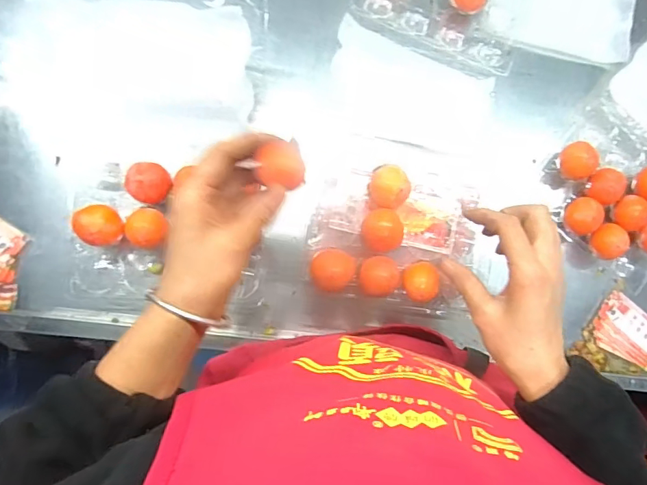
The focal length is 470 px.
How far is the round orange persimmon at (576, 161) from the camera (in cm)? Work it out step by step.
Opposite edges: (558, 161), (600, 161)
True size ≈ 5.0 cm
Apparent size = 600 - 558 = 42 px
Depth = focal length · true size / apparent size = 470 · 5.0 / 42 = 56.0 cm
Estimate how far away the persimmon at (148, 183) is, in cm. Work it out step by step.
Opposite edges: (123, 183), (172, 183)
True size ≈ 5.3 cm
Apparent size = 172 - 123 = 49 px
Depth = focal length · true size / apparent size = 470 · 5.3 / 49 = 50.8 cm
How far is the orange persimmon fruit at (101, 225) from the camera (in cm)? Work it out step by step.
Opposite edges: (70, 224), (124, 224)
True size ≈ 5.7 cm
Apparent size = 124 - 70 = 54 px
Depth = focal length · true size / apparent size = 470 · 5.7 / 54 = 49.6 cm
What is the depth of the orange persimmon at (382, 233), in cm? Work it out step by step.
Opposite edges: (382, 208), (382, 253)
True size ≈ 4.7 cm
Apparent size = 253 - 208 = 45 px
Depth = focal length · true size / apparent size = 470 · 4.7 / 45 = 49.1 cm
